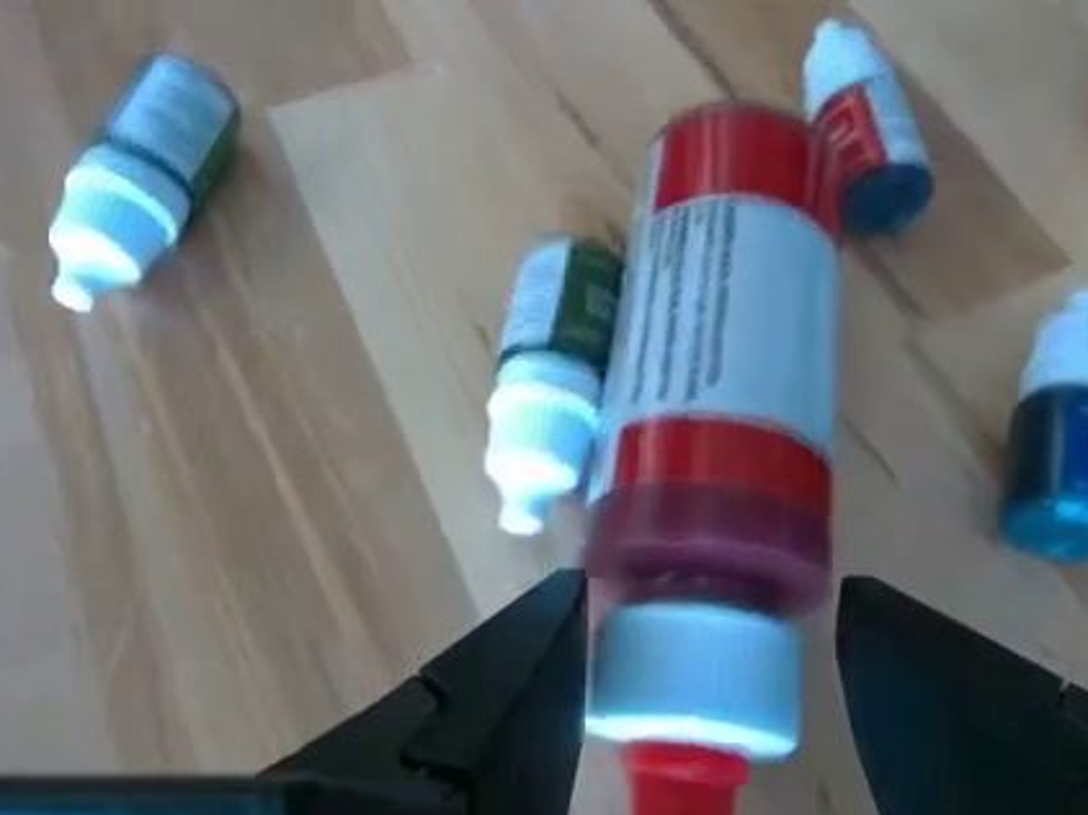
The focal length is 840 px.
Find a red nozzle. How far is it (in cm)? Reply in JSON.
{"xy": [689, 777], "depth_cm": 9.5}
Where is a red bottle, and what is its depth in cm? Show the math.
Pixel: (707, 558)
Endpoints: (593, 510), (827, 518)
Size in the image = sqrt((827 - 593)^2 + (518 - 510)^2) = 234 px
True size ≈ 3.0 cm
Distance = focal length * true size / size in the image = 840 * 3.0 / 234 = 10.8 cm
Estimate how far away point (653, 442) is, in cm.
10.7
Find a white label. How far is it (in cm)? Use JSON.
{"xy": [174, 114], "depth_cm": 14.7}
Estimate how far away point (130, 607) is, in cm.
12.6
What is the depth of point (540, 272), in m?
0.137
